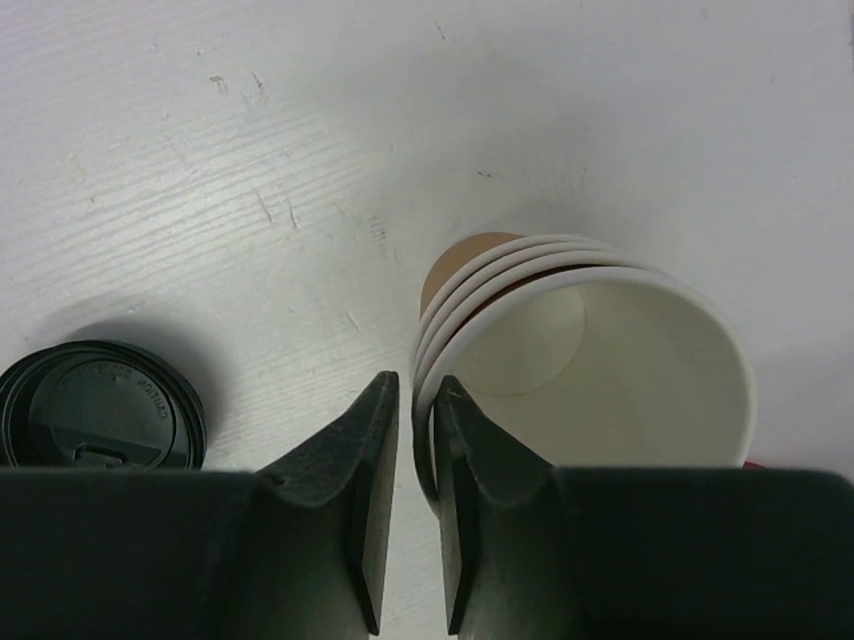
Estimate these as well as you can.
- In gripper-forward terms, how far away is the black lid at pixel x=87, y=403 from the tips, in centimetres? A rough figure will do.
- Roughly 4cm.
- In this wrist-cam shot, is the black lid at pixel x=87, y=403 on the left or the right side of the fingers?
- Left.
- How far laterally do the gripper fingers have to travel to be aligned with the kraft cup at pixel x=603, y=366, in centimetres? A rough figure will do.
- 7cm right, roughly.
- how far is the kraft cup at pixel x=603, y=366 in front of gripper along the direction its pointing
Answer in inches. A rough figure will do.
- 1in forward.
